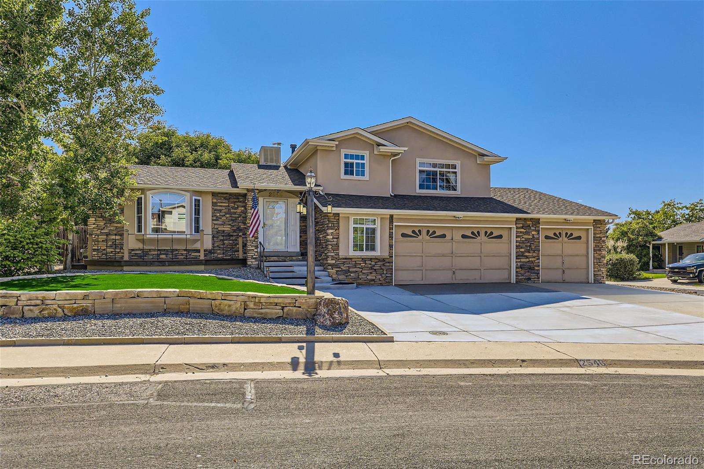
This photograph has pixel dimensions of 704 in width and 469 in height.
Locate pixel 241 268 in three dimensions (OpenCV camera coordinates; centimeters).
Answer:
(-425, 131, 1644)

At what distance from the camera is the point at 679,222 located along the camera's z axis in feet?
134

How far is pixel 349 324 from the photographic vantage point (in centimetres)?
862

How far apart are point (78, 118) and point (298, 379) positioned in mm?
15507

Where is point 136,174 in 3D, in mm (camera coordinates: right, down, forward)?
(-8014, -2246, 15836)

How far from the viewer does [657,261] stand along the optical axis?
32.0 metres

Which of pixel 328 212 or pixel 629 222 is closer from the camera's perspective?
pixel 328 212

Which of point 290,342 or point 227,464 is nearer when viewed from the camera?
point 227,464

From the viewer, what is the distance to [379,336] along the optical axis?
7887 mm

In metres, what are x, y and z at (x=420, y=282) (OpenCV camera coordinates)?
(2.65, 1.86, 16.44)

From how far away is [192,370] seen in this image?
604cm

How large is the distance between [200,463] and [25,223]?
1245 centimetres

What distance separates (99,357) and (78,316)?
2.52 meters

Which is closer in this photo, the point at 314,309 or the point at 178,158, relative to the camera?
the point at 314,309

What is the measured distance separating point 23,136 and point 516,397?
1457 cm

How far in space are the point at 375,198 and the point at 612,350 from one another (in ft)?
35.2

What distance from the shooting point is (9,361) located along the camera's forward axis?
5.99 m

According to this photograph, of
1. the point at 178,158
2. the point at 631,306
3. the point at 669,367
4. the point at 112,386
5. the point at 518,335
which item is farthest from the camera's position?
the point at 178,158

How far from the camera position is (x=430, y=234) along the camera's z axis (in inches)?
653

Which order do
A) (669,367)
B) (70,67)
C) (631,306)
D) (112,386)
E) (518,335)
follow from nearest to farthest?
(112,386) < (669,367) < (518,335) < (631,306) < (70,67)

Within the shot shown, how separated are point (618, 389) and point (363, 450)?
391 centimetres

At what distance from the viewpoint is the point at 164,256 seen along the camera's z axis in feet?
53.7

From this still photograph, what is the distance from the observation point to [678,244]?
105ft
